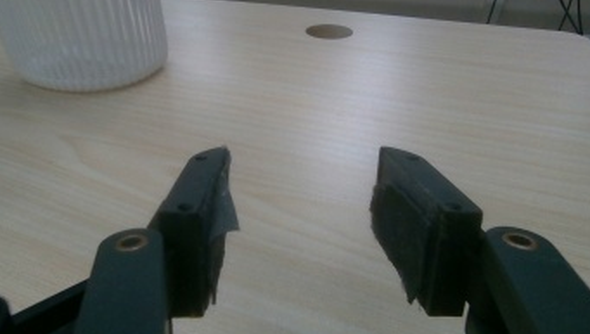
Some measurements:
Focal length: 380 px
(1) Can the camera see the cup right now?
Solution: Yes
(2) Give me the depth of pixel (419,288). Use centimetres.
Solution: ~7.8 cm
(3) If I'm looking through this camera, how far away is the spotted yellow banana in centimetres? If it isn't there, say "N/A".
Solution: N/A
